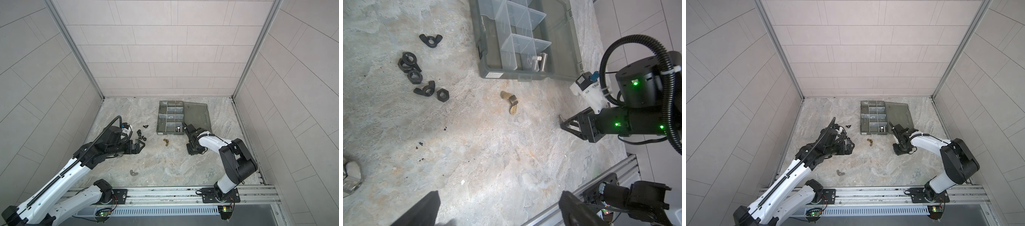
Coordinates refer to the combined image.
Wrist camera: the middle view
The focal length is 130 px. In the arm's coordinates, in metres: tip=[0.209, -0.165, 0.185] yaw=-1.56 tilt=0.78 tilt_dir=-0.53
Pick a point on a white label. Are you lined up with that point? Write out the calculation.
White label: at (494, 75)
Where the gripper would land if it went straight down: (457, 167)
Offset right in the picture ≈ 0.068 m
Offset up in the picture ≈ 0.184 m
Picture right, in the arm's axes = (cos(yaw), sin(yaw)) = (cos(-1.56), sin(-1.56)) = (0.011, -1.000)
Picture up, in the arm's axes = (-sin(yaw), cos(yaw)) = (1.000, 0.011)
Move = offset right · picture right + offset up · picture up = 0.068 · (0.011, -1.000) + 0.184 · (1.000, 0.011) = (0.185, -0.066) m
Target = tip + move = (0.209, -0.165) + (0.185, -0.066) = (0.394, -0.231) m
Distance to move = √(0.185² + (-0.066)²) = 0.196 m
Lined up (within 0.02 m)? 0.196 ≥ 0.02, so no
